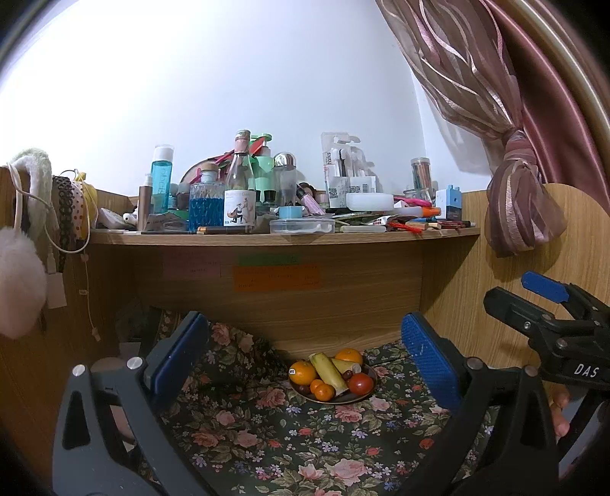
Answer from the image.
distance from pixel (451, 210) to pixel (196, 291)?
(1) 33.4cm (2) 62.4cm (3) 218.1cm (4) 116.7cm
2
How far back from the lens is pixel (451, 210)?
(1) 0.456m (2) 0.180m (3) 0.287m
1
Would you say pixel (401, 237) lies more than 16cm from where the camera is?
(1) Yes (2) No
1
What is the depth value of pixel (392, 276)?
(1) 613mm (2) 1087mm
1
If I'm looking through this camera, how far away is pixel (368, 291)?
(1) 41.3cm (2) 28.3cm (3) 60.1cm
3
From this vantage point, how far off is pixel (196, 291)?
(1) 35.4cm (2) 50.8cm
2
